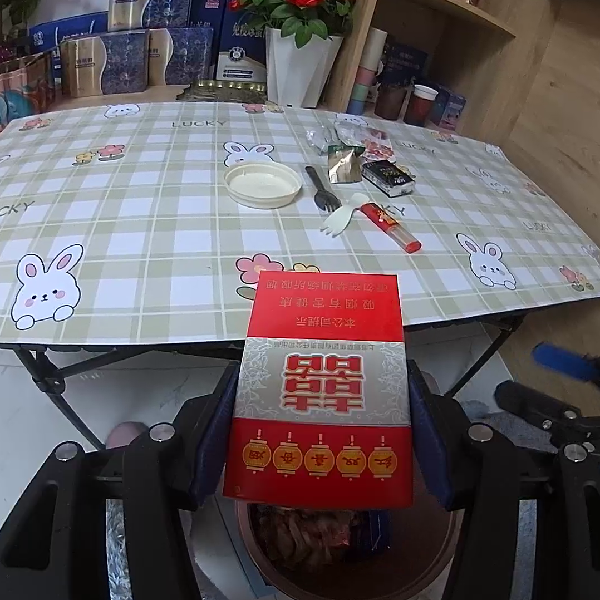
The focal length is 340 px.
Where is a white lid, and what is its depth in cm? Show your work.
Location: (262, 184)
Endpoints: (225, 185), (301, 185)
Span in pixels = 301 − 225 = 76 px
Physical span ≈ 9.1 cm
Distance from the camera = focal length × physical span ÷ span in pixels = 340 × 9.1 ÷ 76 = 40.7 cm
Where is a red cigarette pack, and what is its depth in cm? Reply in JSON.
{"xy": [322, 382], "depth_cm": 10.7}
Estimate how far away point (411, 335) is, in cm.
92.7
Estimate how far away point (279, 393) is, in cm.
10.4
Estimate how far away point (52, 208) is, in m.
0.292
